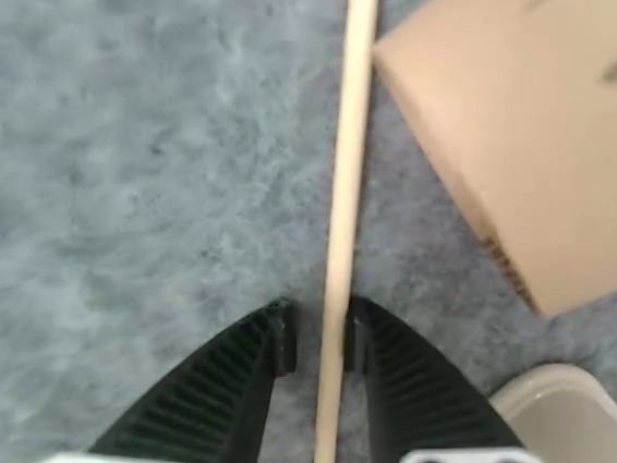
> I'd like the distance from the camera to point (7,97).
About 0.093 metres.
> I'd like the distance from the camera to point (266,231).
About 0.110 metres.
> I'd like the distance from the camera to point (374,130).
About 0.104 metres.
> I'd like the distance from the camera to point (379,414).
About 0.089 metres.
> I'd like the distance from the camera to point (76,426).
About 0.123 metres.
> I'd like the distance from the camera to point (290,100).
About 0.100 metres.
